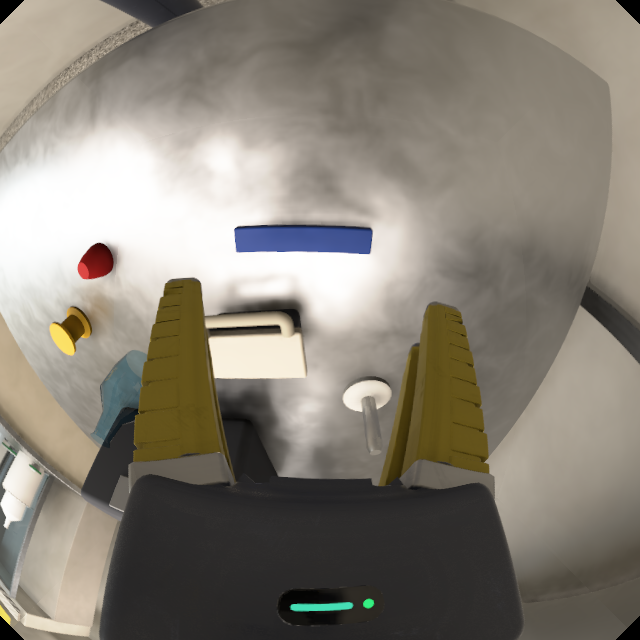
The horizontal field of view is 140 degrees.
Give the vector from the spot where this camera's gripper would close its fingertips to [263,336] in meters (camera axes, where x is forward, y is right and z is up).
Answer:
(0.098, -0.050, -0.015)

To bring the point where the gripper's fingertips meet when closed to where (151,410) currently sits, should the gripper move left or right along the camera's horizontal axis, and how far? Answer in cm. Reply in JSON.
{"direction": "left", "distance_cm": 4.3}

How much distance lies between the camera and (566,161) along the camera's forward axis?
169 millimetres

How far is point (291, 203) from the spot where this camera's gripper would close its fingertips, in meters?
0.135

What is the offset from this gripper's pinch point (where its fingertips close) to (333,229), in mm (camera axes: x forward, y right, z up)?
(81, 16, 82)

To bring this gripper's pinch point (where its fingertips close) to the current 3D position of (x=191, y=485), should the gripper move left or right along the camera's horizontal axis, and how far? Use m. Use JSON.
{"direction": "left", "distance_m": 0.024}

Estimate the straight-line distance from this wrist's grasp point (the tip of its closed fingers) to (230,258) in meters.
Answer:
0.154

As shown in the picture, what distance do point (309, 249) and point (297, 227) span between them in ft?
0.078

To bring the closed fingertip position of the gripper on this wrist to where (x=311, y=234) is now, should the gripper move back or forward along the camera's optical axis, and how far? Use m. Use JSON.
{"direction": "forward", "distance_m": 0.083}

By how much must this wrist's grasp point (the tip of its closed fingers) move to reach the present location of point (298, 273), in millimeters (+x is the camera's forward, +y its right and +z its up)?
(118, -18, 48)

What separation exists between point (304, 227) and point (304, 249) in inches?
0.83

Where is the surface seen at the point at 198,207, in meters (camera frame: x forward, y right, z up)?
(0.224, -0.120, 0.111)

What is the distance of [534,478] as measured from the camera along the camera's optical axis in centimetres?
52.9

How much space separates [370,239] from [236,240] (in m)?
0.126

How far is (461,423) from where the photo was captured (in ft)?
0.227

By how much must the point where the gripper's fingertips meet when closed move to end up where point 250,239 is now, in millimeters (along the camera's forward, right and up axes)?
(86, -61, 76)

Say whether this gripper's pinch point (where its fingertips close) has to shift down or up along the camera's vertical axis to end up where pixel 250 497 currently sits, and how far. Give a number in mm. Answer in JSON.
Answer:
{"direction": "down", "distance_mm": 36}

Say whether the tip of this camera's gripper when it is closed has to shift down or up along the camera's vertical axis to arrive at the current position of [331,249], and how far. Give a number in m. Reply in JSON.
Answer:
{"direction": "up", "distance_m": 0.066}

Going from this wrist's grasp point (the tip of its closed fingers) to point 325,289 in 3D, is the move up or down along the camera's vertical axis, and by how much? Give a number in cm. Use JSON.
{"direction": "up", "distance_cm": 3.3}

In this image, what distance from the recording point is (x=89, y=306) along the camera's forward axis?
0.938ft
